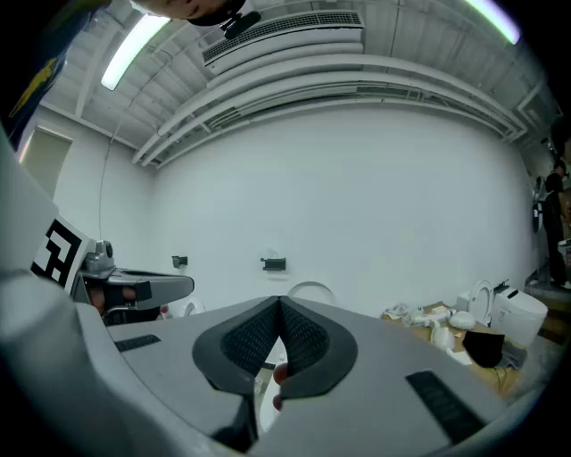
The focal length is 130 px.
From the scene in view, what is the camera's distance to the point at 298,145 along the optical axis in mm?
1029

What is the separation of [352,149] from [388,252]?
0.812 metres

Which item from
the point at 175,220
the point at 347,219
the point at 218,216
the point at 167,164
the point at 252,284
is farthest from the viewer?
the point at 167,164

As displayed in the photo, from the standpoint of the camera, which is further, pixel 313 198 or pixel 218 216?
pixel 218 216

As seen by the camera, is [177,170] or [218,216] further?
[177,170]

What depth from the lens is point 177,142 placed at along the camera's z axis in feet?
5.041

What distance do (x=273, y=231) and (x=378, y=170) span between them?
0.929 metres

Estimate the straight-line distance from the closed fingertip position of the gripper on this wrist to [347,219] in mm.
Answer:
898

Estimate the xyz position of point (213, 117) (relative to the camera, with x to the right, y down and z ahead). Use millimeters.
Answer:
(-744, -1191, 1093)

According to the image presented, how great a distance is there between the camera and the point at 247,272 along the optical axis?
1039 millimetres

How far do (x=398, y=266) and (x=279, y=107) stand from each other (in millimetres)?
1651

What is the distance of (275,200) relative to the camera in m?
1.033

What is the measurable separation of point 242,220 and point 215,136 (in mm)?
1074

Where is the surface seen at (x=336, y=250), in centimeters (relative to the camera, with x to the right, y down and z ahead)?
(36.2, 14.5, 87.6)

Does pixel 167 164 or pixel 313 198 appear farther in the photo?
pixel 167 164

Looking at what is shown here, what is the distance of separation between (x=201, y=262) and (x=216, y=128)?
1454mm

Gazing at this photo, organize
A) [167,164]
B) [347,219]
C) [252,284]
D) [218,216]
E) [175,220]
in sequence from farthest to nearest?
[167,164], [175,220], [218,216], [252,284], [347,219]

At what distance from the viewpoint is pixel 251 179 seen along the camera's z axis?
3.653ft

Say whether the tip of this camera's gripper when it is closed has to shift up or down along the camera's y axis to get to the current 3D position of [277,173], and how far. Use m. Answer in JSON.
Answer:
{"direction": "up", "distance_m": 0.507}

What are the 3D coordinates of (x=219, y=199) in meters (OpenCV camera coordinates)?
(-0.600, -0.280, 1.186)

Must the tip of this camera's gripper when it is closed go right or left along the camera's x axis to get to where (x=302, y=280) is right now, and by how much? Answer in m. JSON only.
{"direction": "right", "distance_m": 0.138}

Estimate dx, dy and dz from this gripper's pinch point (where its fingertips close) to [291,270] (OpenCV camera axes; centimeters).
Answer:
(6.2, 24.3, 84.4)

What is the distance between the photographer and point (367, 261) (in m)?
0.810

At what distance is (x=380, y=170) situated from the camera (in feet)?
2.731

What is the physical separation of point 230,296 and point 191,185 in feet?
4.215

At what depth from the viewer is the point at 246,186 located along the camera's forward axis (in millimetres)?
1119

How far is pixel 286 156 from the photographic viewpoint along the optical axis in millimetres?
1047
